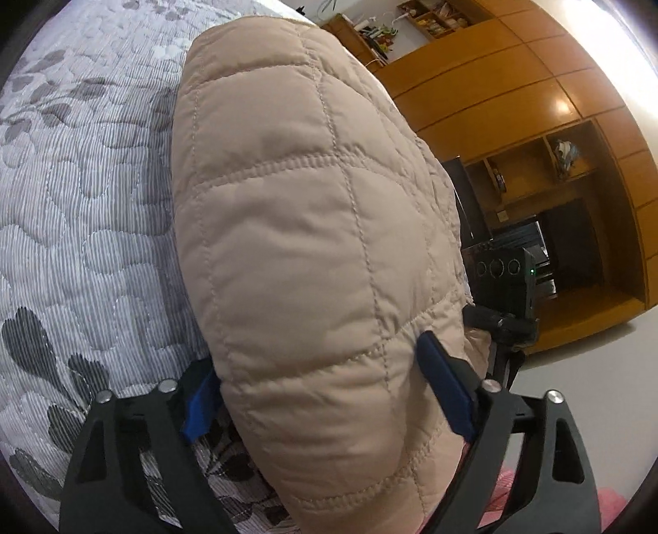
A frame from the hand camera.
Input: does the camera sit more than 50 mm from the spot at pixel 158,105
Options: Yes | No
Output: Yes
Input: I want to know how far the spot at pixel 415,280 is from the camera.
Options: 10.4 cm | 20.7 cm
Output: 10.4 cm
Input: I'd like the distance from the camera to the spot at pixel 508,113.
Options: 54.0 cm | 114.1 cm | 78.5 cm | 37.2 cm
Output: 114.1 cm
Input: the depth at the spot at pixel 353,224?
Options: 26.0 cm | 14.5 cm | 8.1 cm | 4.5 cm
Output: 8.1 cm
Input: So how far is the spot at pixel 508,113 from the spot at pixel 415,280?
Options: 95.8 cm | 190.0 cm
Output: 190.0 cm
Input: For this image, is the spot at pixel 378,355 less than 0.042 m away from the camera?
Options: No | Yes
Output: No
